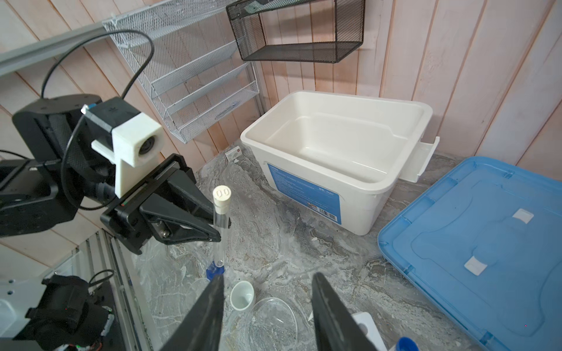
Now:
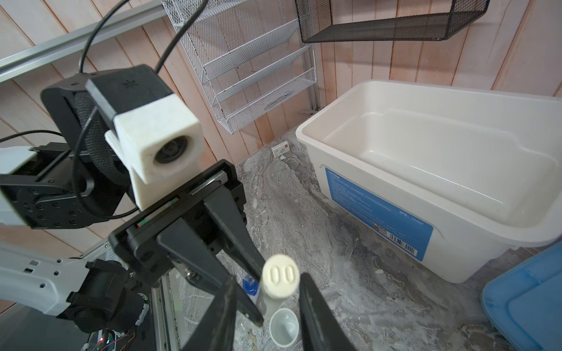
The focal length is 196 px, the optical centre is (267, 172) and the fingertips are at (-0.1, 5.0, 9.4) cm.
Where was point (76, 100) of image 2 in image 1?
[50, 121]
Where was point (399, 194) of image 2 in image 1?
[315, 175]
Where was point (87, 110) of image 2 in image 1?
[61, 127]
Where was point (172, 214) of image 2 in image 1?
[146, 192]
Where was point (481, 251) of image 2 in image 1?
[364, 205]
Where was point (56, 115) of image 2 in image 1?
[26, 134]
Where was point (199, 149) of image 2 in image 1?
[161, 144]
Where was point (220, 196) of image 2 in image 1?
[179, 175]
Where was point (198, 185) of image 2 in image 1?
[159, 173]
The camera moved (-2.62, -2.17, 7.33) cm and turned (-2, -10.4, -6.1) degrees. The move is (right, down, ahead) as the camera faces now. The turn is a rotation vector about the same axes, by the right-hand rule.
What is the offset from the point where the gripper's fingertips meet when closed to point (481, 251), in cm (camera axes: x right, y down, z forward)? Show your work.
In image 1: (364, 205)
Lens distortion: small
With the camera's turn undone = (364, 205) rotated by (2, 10.4, 6.1) degrees = (408, 215)
Parallax in x = 408 − 481 = -73 px
Pixels from centre = 408 − 267 = 141 px
Depth = (focal length × move right − pixels from centre × move ahead) / parallax = (196 × (-2.62) − 141 × 7.33) / (-73) = (-513.52 − 1033.53) / (-73) = -1547.05 / (-73) = 21.2 cm
Right of the camera ≈ 23.2 cm
Down from the camera ≈ 8.0 cm
Offset = (right, down, depth) − fingertips = (23.2, 8.0, 21.2) − (-0.1, 5.0, 9.4) = (23.3, 3.0, 11.8) cm
If I closed now, would that point be between the fingertips? no
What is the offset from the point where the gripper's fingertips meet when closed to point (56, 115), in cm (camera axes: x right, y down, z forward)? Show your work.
In image 1: (26, 134)
Lens distortion: small
With the camera's turn undone = (26, 134) rotated by (2, 10.4, 6.1) degrees = (103, 114)
Parallax in x = 103 − 56 = 47 px
Pixels from centre = 103 − 267 = -164 px
Depth = (focal length × move right − pixels from centre × move ahead) / parallax = (196 × (-2.62) − (-164) × 7.33) / 47 = (-513.52 − (-1202.12)) / 47 = 688.6 / 47 = 14.7 cm
Right of the camera ≈ -15.8 cm
Down from the camera ≈ -4.0 cm
Offset = (right, down, depth) − fingertips = (-15.8, -4.0, 14.7) − (-0.1, 5.0, 9.4) = (-15.7, -9.0, 5.3) cm
If I closed now, would that point be between the fingertips? no
